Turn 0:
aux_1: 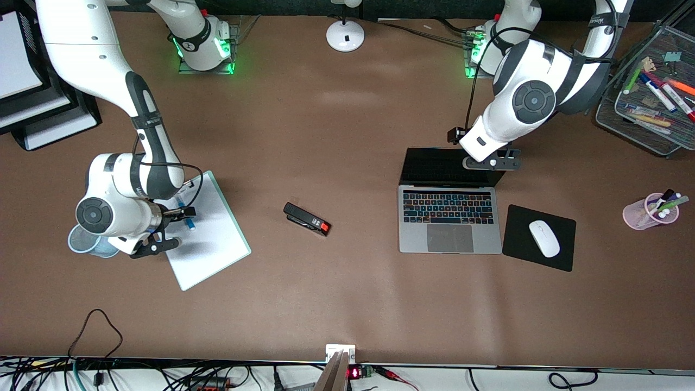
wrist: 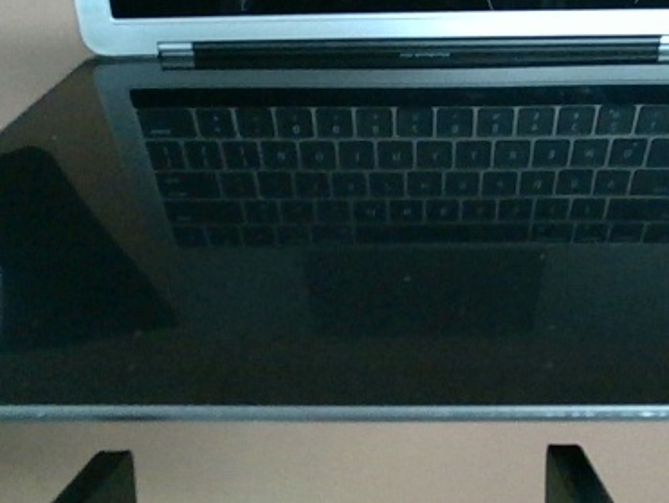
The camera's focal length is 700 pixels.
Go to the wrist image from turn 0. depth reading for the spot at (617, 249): 17.8 cm
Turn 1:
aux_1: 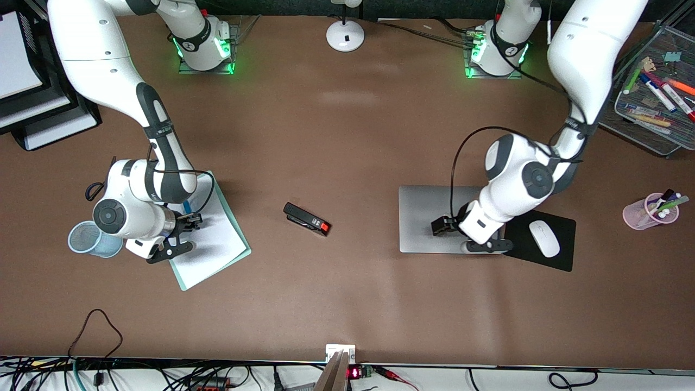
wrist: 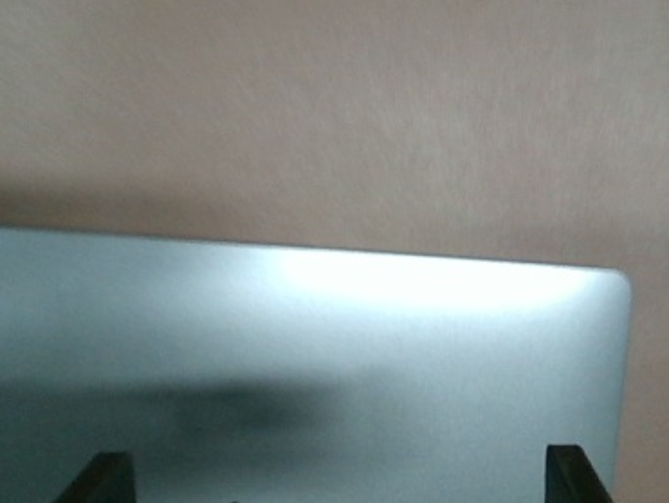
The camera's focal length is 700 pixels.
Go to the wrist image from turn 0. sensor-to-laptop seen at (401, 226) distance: 19.5 cm
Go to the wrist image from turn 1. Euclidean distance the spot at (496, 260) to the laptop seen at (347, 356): 6.6 cm
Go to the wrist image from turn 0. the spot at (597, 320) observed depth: 15.7 cm
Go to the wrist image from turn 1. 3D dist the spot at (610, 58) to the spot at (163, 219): 17.8 cm
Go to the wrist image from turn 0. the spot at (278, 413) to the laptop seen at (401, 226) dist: 7.1 cm
